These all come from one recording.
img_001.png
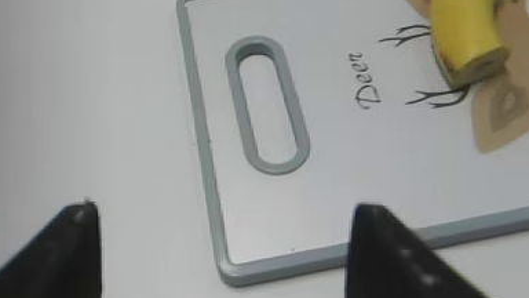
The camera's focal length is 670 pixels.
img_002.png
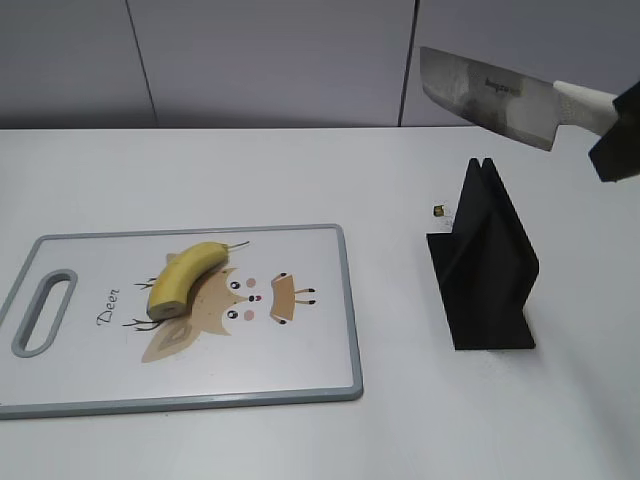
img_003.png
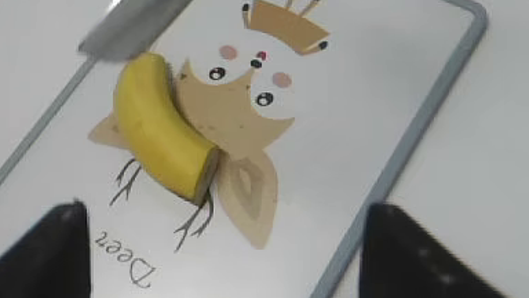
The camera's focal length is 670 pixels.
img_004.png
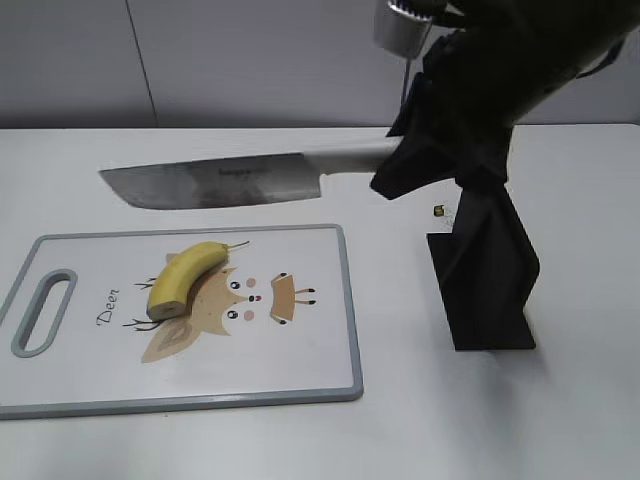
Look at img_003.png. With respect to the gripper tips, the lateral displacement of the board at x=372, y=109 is 9.3 cm right.
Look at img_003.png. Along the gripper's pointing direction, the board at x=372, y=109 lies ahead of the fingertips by 27.4 cm.
